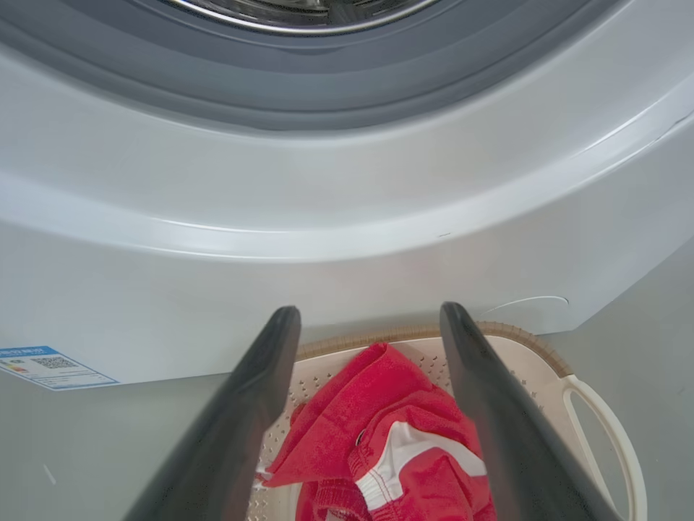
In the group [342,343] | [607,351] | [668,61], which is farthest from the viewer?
[607,351]

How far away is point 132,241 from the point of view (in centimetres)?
21.4

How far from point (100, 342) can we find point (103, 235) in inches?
6.18

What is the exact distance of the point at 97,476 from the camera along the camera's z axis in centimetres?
39.4

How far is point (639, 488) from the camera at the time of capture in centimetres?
21.6

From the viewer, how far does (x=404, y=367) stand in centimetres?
29.9

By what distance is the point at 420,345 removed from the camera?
317mm

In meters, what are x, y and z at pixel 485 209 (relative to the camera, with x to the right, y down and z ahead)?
(0.090, -0.033, 0.223)

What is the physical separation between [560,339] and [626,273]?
162 millimetres

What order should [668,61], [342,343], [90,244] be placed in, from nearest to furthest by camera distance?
[668,61] < [90,244] < [342,343]

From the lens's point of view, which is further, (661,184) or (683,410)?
(683,410)

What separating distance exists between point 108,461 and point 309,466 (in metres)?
0.279

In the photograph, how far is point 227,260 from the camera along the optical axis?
0.232 metres

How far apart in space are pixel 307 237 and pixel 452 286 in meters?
0.129

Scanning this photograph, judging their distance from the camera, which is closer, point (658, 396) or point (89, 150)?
point (89, 150)

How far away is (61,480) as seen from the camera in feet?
1.292

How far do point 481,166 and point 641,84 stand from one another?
0.286 ft

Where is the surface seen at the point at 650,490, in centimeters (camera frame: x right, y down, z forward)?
(32.6, 24.9, 34.9)

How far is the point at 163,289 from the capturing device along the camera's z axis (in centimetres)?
25.2

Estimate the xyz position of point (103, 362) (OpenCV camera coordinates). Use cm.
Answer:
(-23.5, 9.9, 36.4)

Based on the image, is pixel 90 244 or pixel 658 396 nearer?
pixel 90 244

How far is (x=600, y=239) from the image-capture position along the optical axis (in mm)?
248

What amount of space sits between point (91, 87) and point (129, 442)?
1.319 ft
